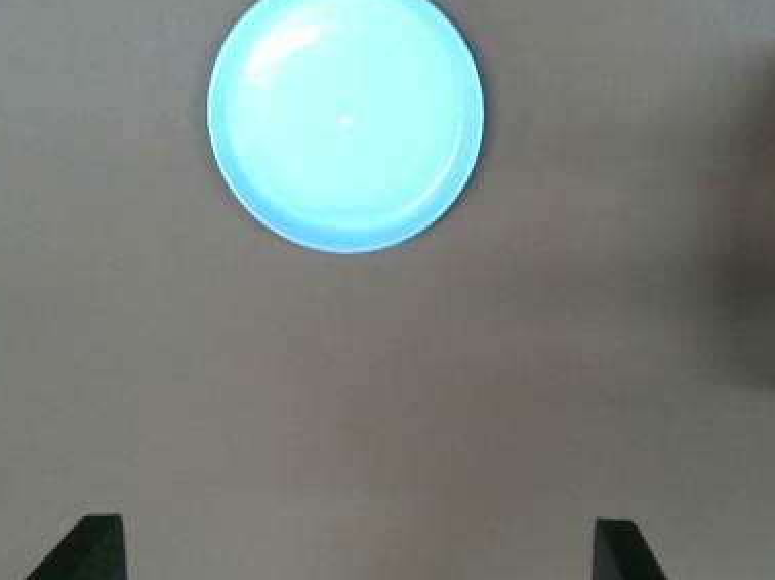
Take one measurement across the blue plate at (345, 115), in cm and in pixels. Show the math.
Real size ≈ 18.6 cm
Edges: (208, 111), (482, 111)
Size in pixels = 482 - 208 = 274 px
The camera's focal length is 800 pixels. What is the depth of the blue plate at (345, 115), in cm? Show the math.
Depth = focal length × real size / size in pixels = 800 × 18.6 / 274 = 54.3 cm
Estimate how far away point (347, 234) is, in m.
0.561
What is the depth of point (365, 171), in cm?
55.6
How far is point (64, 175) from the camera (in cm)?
56.7
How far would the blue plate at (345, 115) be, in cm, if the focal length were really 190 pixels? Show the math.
Depth = focal length × real size / size in pixels = 190 × 18.6 / 274 = 12.9 cm
